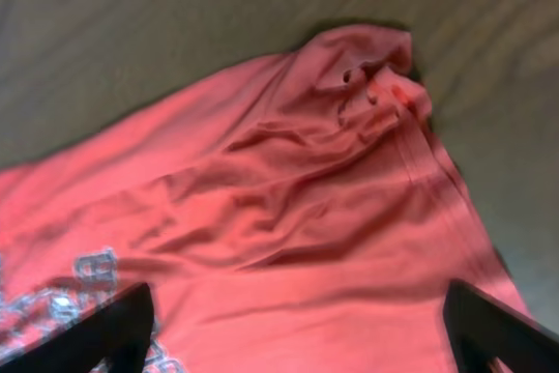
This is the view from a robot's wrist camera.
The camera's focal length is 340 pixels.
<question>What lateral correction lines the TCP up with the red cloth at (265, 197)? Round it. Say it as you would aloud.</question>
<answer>Left: one inch.</answer>
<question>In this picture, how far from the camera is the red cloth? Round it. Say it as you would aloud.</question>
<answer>Eleven inches.</answer>
